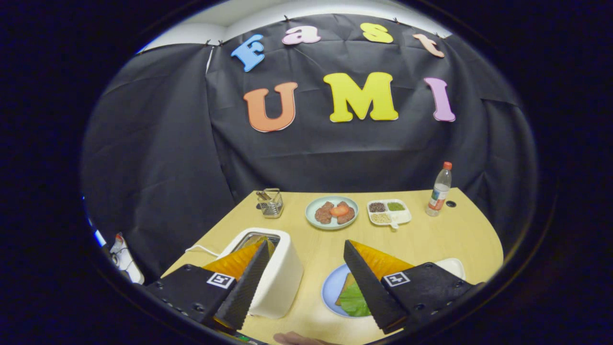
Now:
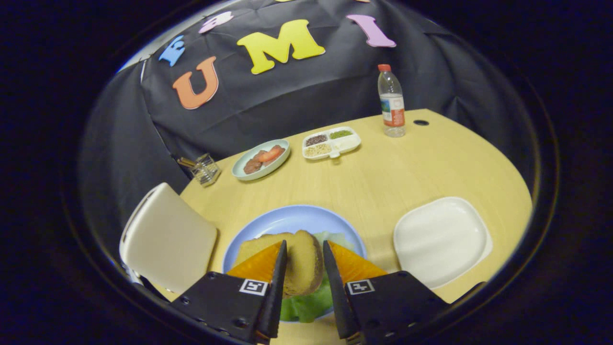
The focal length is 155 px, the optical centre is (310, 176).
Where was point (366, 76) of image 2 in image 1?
[421, 150]
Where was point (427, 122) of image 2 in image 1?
[455, 204]
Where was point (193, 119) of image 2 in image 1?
[258, 141]
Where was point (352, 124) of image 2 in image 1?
[402, 197]
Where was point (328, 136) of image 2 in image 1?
[386, 205]
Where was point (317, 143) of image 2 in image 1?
[379, 211]
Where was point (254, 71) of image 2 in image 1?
[332, 118]
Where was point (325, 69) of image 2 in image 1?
[393, 137]
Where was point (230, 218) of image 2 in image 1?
[310, 258]
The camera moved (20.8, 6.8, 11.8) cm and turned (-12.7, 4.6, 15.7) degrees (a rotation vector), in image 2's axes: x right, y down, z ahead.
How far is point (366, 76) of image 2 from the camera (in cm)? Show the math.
In image 1: (421, 150)
Lens distortion: too large to triangulate
Depth ≈ 51.9 cm
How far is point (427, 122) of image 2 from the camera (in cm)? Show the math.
In image 1: (455, 204)
Lens distortion: too large to triangulate
Depth ≈ 39.5 cm
